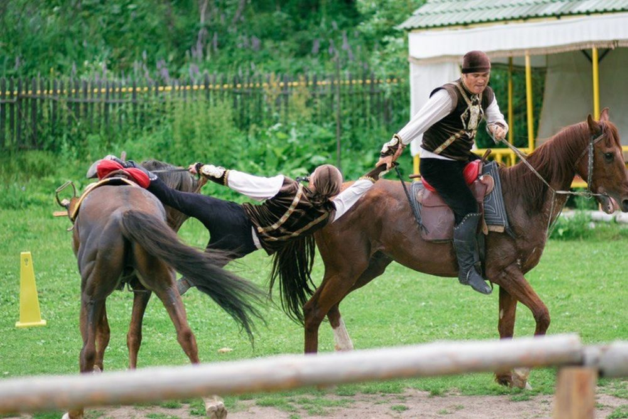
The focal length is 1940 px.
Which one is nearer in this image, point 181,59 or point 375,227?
point 375,227

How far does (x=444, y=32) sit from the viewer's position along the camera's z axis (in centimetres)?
3136

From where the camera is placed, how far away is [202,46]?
157 ft

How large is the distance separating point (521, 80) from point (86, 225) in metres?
23.7

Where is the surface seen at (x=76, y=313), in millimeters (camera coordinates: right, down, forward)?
(-2397, 1051, 19547)

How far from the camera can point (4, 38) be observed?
41969 mm

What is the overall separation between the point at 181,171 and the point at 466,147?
244 cm

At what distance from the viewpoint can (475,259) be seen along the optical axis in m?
14.0

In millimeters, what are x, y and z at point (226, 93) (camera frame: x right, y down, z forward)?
(-1577, -2092, 34906)

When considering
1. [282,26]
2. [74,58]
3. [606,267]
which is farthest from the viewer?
[282,26]

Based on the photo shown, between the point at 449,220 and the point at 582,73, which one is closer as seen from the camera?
the point at 449,220

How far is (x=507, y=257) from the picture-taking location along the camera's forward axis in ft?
45.7

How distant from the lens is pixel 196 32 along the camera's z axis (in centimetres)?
4875

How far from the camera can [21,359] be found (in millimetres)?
15852

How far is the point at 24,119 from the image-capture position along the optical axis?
34.3 metres

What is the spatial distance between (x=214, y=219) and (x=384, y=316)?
21.3 ft

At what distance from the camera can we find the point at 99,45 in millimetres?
45250

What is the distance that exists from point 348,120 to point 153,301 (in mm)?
14603

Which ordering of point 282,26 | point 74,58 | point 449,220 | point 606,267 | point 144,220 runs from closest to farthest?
point 144,220, point 449,220, point 606,267, point 74,58, point 282,26

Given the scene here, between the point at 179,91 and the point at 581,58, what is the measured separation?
7135 millimetres

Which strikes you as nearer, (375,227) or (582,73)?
(375,227)

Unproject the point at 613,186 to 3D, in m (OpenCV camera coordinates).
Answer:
(2.15, -0.16, 13.91)

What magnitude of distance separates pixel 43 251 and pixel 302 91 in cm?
1070
